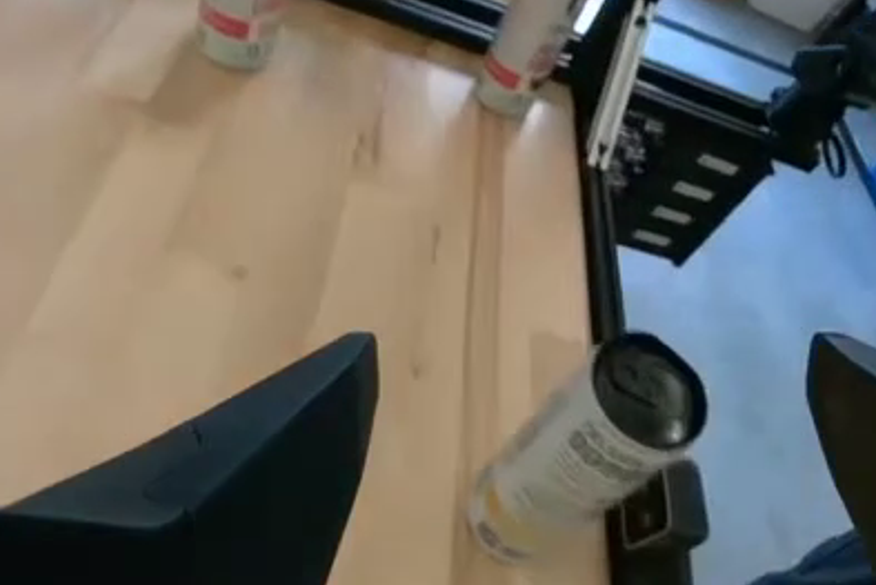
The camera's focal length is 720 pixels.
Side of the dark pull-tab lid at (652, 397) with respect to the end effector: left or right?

right

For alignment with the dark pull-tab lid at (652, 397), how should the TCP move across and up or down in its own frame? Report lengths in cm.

right: 4.3 cm / down: 10.7 cm

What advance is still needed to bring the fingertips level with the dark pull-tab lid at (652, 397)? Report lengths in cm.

~15.9 cm

